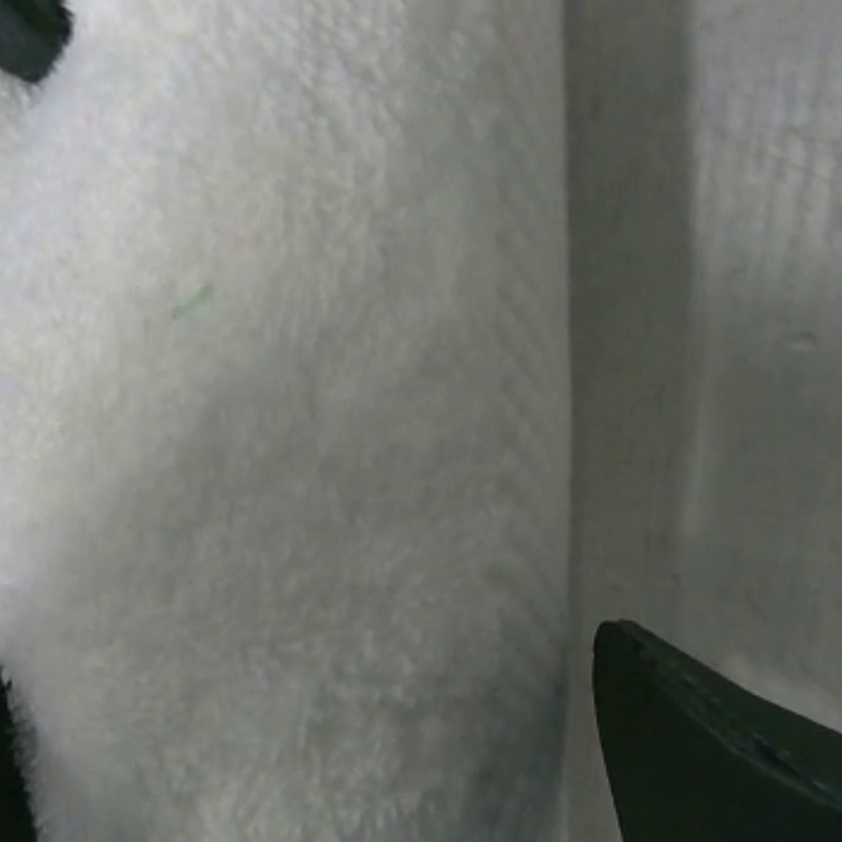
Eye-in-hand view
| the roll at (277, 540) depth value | 116 mm |
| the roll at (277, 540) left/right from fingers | left 6 mm |
